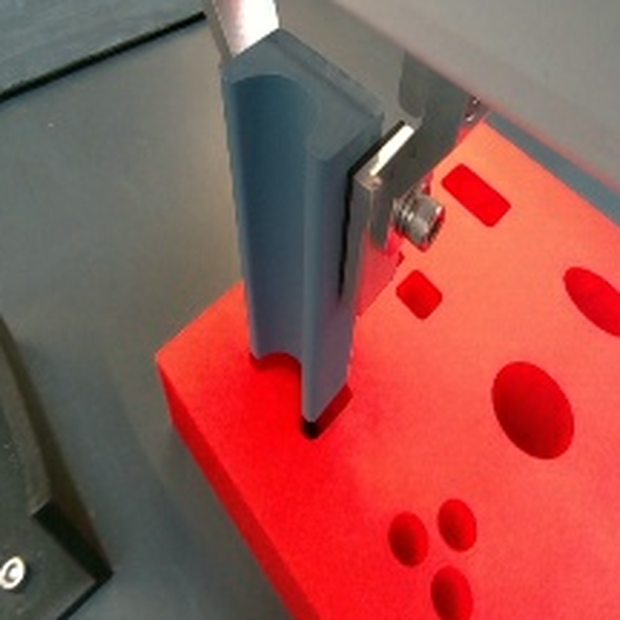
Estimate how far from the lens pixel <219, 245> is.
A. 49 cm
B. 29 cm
B
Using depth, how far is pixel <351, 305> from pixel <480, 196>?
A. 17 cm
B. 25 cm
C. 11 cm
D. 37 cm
A
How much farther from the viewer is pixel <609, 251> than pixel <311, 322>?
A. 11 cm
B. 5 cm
A
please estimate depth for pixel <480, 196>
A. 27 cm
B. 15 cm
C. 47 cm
A
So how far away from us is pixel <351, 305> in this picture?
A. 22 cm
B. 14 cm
B
